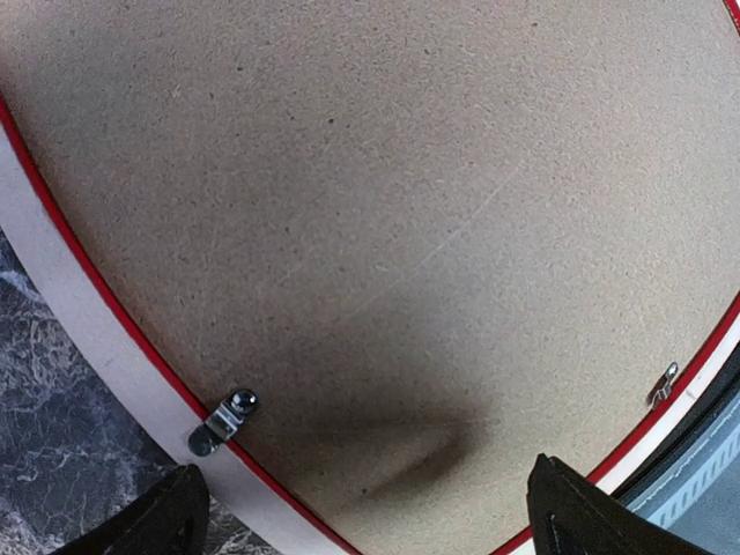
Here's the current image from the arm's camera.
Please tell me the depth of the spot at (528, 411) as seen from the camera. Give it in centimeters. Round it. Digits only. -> 12
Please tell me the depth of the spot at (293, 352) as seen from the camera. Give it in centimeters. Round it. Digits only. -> 10
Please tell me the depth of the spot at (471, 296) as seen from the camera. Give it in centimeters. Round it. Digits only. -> 11
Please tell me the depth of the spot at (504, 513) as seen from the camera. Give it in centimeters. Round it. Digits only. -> 13
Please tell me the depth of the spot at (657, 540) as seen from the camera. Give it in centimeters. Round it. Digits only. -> 5
